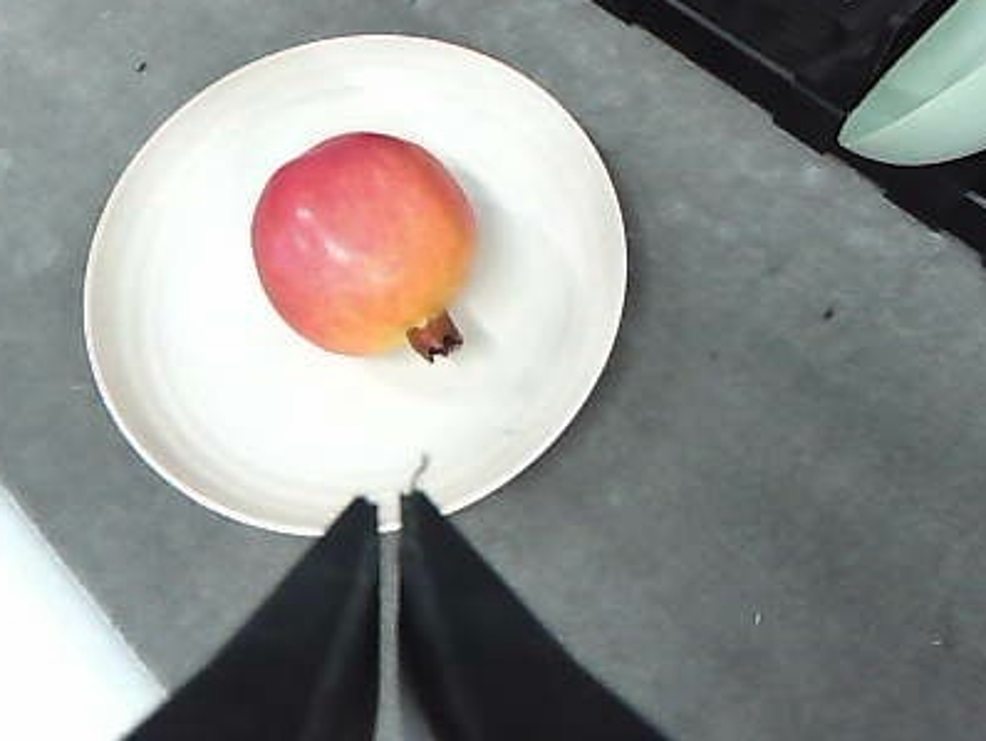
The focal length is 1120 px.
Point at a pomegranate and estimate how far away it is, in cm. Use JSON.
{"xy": [360, 219], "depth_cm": 37.3}
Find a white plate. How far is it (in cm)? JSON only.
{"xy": [268, 427], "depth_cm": 40.9}
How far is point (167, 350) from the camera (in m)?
0.423
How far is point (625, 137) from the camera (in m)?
0.447
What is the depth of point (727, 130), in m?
0.442
